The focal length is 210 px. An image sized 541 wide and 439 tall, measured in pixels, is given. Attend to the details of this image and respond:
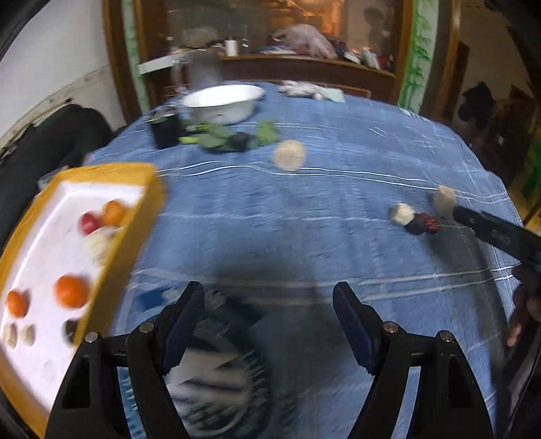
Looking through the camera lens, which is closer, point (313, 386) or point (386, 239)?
point (313, 386)

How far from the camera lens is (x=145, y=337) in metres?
0.06

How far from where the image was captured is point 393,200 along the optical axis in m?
0.21

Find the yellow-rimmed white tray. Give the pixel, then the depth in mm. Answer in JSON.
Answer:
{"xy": [142, 215], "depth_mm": 162}

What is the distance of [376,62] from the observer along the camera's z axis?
1.801 ft

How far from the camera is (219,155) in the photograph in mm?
254

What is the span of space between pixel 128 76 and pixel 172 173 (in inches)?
45.20

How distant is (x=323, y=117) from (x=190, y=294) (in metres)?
0.36

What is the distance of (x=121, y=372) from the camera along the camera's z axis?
3.64 inches

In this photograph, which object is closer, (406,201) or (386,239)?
(386,239)

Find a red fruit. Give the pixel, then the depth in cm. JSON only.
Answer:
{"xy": [88, 223], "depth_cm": 15.2}

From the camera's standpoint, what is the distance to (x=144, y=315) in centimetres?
12.5

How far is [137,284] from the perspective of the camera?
0.467 feet

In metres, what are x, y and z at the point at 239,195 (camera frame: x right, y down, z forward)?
(-0.031, -0.024, 0.208)

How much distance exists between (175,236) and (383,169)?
257 millimetres

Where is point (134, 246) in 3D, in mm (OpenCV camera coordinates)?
(-115, 22, 153)

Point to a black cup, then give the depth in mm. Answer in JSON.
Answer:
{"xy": [164, 130], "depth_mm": 258}

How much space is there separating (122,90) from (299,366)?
1350 millimetres

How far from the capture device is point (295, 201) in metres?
0.20

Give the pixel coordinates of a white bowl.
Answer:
(222,102)

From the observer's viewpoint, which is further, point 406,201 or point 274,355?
point 406,201
